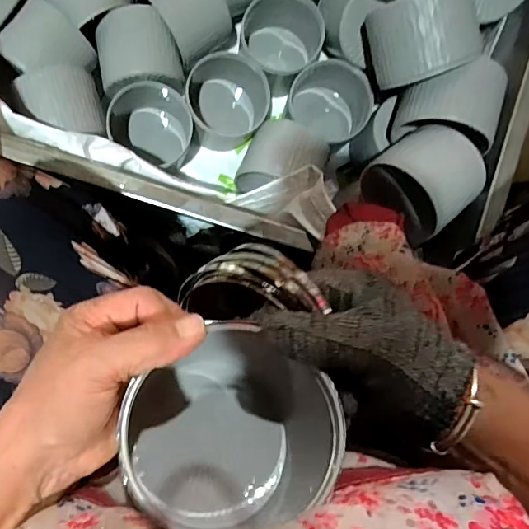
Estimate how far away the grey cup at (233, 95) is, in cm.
64.3
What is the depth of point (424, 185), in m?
0.479
